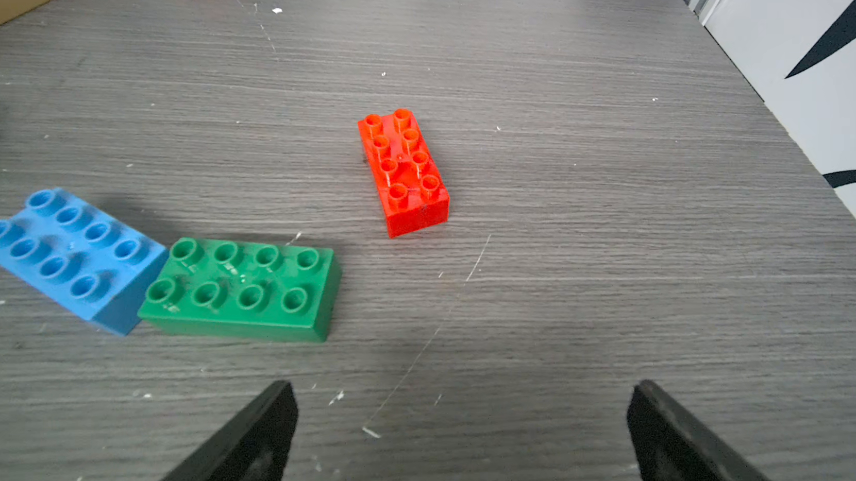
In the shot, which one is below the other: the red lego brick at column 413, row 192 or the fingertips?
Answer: In the shot, the fingertips are below the red lego brick at column 413, row 192.
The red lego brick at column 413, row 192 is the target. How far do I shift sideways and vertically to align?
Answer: Needs 2.8 centimetres to the left and 1.6 centimetres up to point at the red lego brick at column 413, row 192.
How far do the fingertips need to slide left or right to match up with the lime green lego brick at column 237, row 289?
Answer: My estimate is 9.1 centimetres to the left.
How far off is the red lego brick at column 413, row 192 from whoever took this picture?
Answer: The camera is 16.5 centimetres from the red lego brick at column 413, row 192.
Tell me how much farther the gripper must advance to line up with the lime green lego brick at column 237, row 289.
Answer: 4.3 centimetres or so.
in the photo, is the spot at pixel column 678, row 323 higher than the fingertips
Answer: Yes.
